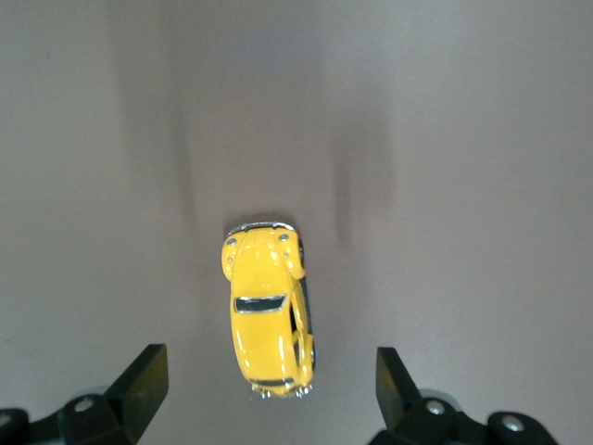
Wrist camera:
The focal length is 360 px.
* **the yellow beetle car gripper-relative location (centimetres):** 0.9 left, 3.6 up and 4.1 forward
